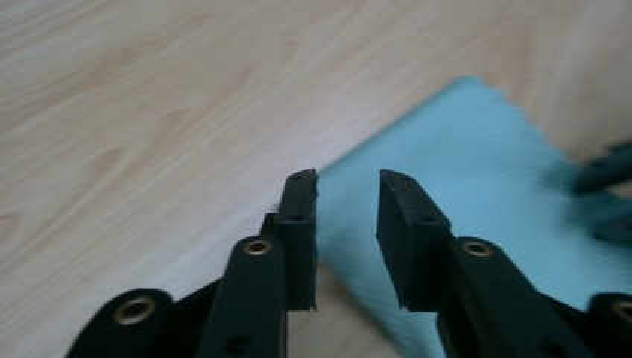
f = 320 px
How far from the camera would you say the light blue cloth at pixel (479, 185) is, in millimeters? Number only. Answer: 153
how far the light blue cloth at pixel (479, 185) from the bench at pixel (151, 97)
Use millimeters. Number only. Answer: 178
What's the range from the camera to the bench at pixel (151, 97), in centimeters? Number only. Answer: 17.9
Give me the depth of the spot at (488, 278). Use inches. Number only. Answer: 2.4
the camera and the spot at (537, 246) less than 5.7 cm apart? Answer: No
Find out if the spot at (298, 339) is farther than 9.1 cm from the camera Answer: Yes
